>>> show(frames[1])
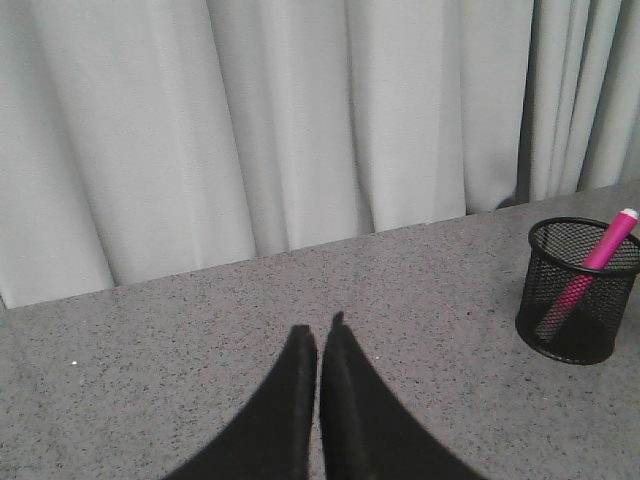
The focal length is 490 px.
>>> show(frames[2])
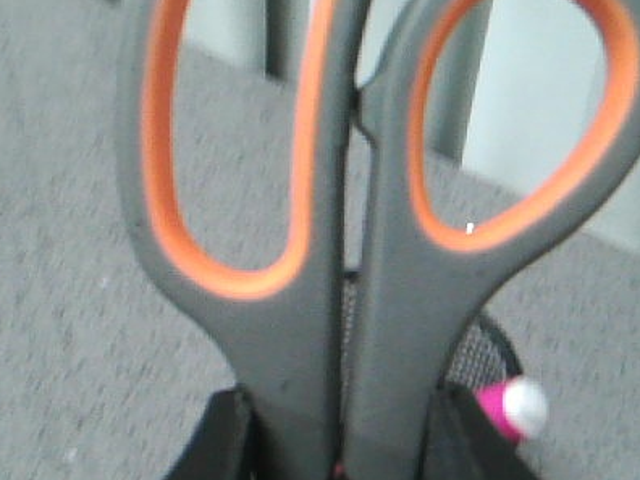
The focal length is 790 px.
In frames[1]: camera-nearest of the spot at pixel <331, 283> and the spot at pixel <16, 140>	the spot at pixel <16, 140>
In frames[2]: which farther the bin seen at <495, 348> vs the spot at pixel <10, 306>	the spot at pixel <10, 306>
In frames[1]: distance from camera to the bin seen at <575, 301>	16 inches
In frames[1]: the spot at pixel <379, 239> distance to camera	24 inches
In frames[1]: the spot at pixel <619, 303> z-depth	15 inches
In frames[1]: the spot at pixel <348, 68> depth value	22 inches
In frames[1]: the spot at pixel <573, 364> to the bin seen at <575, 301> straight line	2 inches
